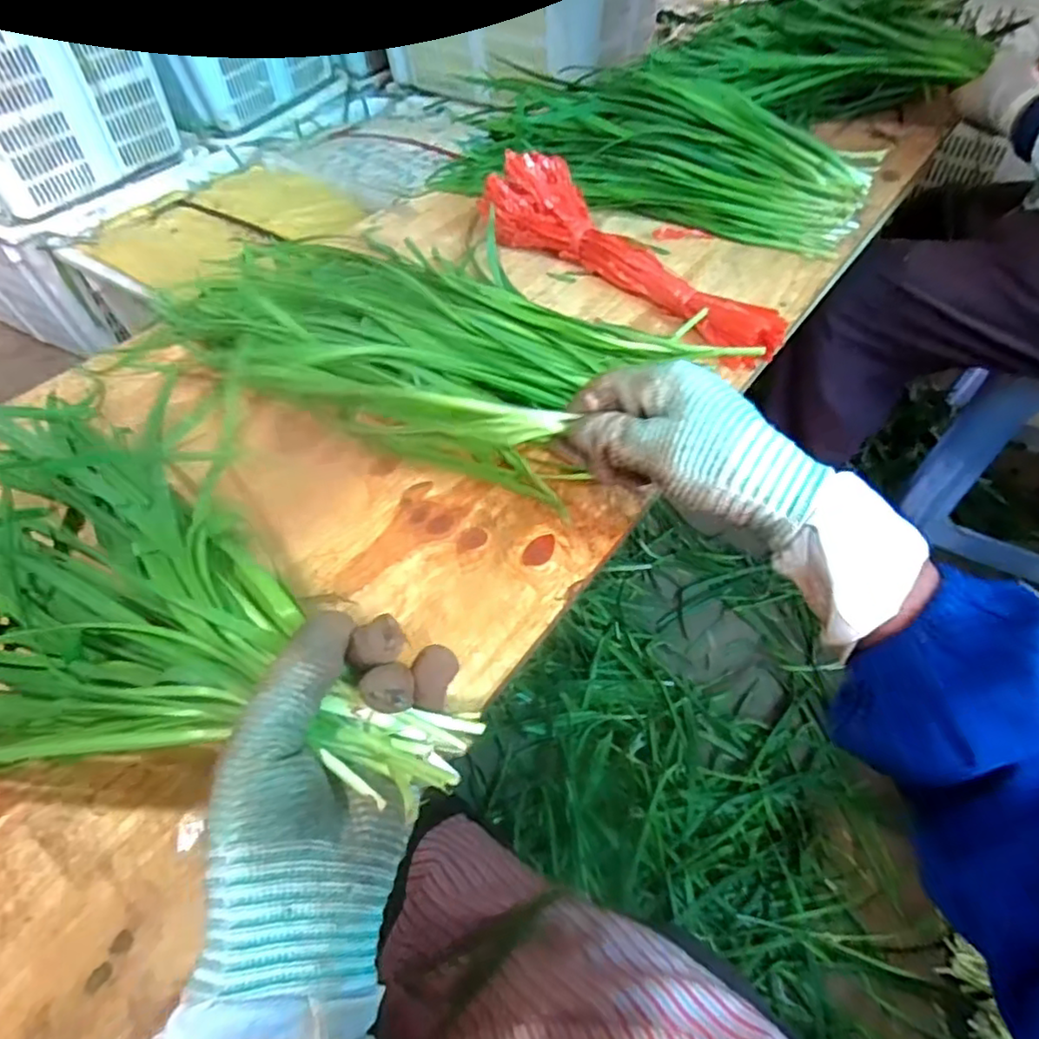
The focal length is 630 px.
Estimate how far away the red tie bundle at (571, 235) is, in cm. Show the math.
Edges: (485, 180), (788, 324)
True span ≈ 30.3 cm
Span in pixels = √((788 - 485)² + (324 - 180)²) = 335 px
Distance from the camera = focal length · true span / span in pixels = 630 · 30.3 / 335 = 57.0 cm
